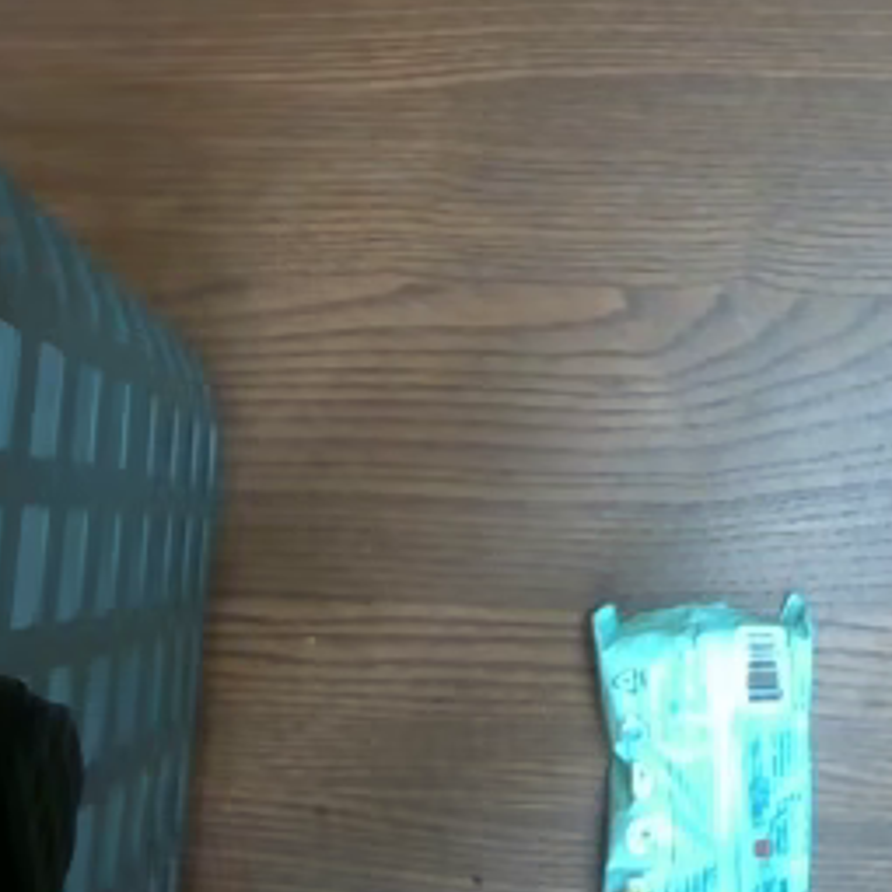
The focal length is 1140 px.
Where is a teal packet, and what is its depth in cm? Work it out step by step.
Location: (708, 662)
Edges: (611, 794), (810, 783)
Apparent size = √((810 - 611)² + (794 - 783)²) = 199 px
Physical size ≈ 6.8 cm
Distance from the camera = focal length · physical size / apparent size = 1140 · 6.8 / 199 = 39.0 cm
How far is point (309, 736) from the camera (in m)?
0.41
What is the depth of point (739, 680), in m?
0.39
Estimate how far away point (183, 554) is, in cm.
37.2
